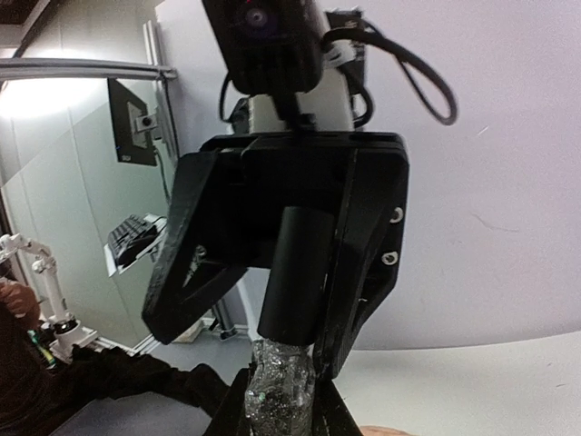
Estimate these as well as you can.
Q: what is distance of the spot at x=497, y=214 to the camera
Answer in a sentence.
A: The photo places the spot at x=497, y=214 at a depth of 50.7 centimeters.
Q: Relative to the camera, is the spot at x=63, y=416 farther off than the spot at x=86, y=249? (yes/no)
A: no
Q: Which has the larger depth value, the spot at x=170, y=30 or the spot at x=28, y=129? Answer in a sentence.
A: Out of the spot at x=170, y=30 and the spot at x=28, y=129, the one further from the camera is the spot at x=28, y=129.
Q: Give me the depth of the spot at x=93, y=369. Answer in a sentence.
A: The spot at x=93, y=369 lies at roughly 60.5 centimeters from the camera.
Q: Measure the spot at x=497, y=214 to the spot at x=63, y=416, straight line. Answer in a sentence.
A: The Euclidean distance from the spot at x=497, y=214 to the spot at x=63, y=416 measures 107.3 centimeters.
